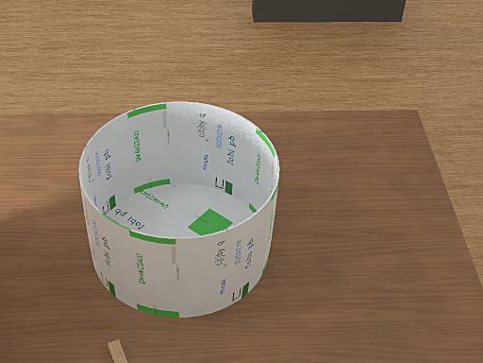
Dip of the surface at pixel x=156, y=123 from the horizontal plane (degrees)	90 deg
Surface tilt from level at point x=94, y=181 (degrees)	89 deg
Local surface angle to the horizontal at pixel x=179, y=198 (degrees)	0 deg
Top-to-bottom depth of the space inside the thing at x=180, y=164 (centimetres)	14.4 cm
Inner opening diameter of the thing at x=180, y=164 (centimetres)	23.3 cm
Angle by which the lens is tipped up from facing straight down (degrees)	46 deg
